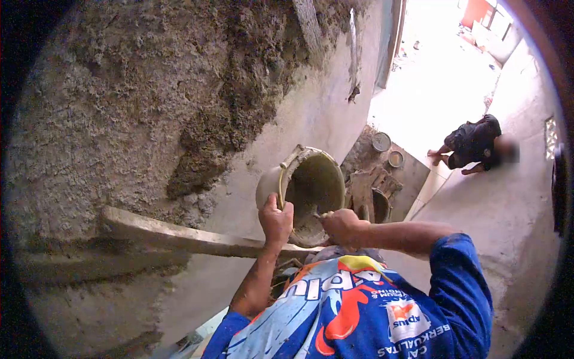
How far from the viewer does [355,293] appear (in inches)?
9.34

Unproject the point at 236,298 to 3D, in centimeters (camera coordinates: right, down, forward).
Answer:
(-11.4, 25.3, 36.4)

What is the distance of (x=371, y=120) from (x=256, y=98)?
6.654 feet

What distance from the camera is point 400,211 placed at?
1.838 metres

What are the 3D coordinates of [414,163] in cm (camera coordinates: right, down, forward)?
(156.3, -31.3, 179.9)

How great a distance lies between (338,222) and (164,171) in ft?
1.411

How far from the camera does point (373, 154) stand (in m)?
2.001

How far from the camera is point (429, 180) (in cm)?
169.7

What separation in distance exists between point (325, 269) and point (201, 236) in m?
0.316

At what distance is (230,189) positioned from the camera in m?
0.605

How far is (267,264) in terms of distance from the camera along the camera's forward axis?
0.392 metres

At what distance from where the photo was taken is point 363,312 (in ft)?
0.604

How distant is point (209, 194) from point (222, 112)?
25.1 centimetres

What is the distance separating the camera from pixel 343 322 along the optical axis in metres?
0.180

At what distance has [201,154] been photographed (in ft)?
1.393

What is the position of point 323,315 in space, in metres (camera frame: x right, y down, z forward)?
(0.052, 0.173, 0.206)

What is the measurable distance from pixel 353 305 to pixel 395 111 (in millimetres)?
2108
